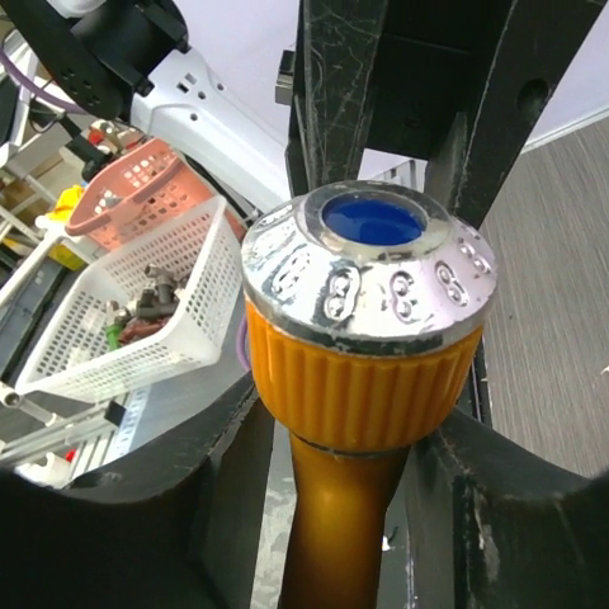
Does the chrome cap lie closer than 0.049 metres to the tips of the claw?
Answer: no
